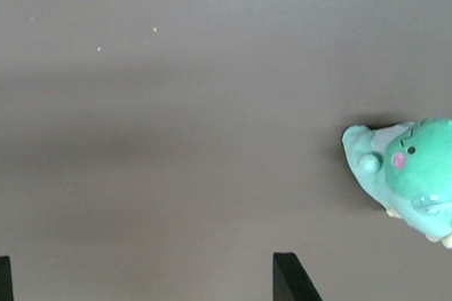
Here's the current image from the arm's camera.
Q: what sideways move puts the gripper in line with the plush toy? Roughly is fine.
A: right: 268 mm
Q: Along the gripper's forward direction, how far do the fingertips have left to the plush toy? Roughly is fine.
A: 269 mm
